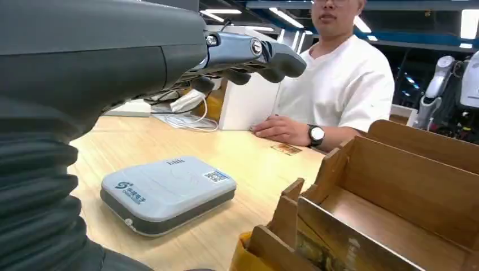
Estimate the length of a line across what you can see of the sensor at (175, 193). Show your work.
Real size ≈ 12.6 cm
Opposite edges: (109, 207), (235, 182)
Apparent size = √((235 − 109)² + (207 − 182)²) = 128 px
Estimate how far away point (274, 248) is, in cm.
13.1
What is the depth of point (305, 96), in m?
0.891
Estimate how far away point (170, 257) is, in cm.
18.6
